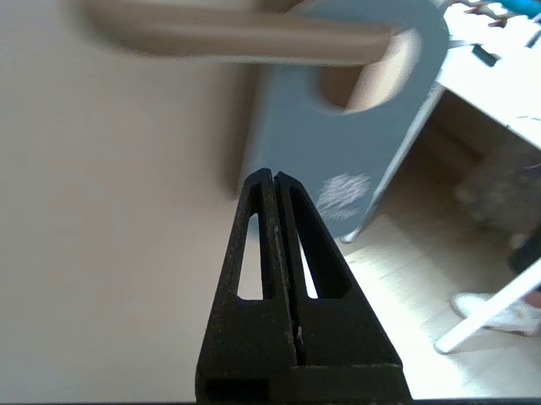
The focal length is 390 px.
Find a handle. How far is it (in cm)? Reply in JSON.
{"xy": [175, 30], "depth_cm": 13.7}
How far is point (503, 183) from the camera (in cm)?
158.3
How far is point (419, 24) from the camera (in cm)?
18.5
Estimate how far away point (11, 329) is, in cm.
38.7
